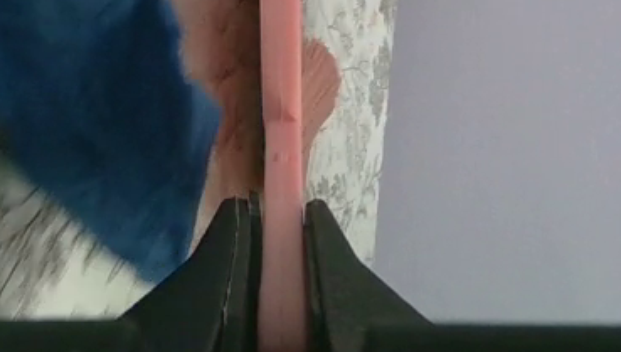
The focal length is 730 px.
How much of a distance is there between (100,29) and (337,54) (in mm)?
218

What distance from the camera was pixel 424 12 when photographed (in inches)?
21.87

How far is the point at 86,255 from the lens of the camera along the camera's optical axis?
6.05 inches

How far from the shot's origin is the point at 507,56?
54.2 centimetres

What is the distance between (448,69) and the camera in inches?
21.79

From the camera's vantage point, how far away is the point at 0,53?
112mm

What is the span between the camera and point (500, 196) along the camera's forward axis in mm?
550

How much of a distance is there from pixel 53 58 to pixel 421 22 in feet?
1.530

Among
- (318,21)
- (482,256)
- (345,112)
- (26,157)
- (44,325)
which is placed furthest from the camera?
(482,256)

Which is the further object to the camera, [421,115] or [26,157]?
[421,115]

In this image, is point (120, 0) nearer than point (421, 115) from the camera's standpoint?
Yes

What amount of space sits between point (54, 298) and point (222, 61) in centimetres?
9.0

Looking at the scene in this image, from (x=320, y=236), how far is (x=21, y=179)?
0.184 feet

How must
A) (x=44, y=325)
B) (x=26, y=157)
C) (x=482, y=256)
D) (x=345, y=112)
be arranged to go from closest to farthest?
(x=44, y=325), (x=26, y=157), (x=345, y=112), (x=482, y=256)

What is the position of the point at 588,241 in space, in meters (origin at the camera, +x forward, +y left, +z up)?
(0.537, -0.202, -0.047)

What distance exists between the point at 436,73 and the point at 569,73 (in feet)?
0.317

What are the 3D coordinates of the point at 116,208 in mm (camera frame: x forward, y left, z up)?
(150, 40, -6)

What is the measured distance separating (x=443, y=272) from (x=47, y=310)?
448 mm

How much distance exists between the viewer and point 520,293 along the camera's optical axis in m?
0.551

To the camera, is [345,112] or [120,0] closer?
[120,0]

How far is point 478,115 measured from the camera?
1.805ft

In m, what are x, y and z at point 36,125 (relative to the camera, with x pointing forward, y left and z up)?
(0.123, 0.047, 0.009)

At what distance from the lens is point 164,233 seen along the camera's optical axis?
0.166 m
